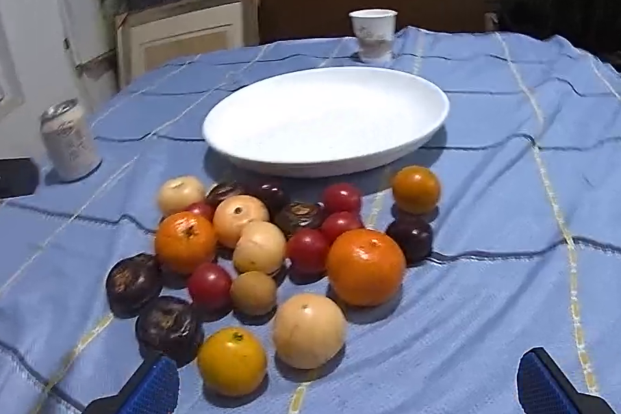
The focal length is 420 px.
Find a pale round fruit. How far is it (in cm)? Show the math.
Position in the image: (307, 326)
Opposite edges: (304, 369), (312, 294)
Size in the image = sqrt((312 - 304)^2 + (369 - 294)^2) = 75 px
True size ≈ 4.0 cm
Depth = focal length * true size / size in the image = 420 * 4.0 / 75 = 22.4 cm
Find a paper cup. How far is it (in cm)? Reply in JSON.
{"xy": [372, 26], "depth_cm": 60.5}
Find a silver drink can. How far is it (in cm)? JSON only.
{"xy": [68, 140], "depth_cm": 40.5}
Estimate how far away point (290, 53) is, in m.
0.73
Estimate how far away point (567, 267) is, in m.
0.26
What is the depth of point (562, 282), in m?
0.25
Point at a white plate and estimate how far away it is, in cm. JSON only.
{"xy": [319, 122], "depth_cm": 45.9}
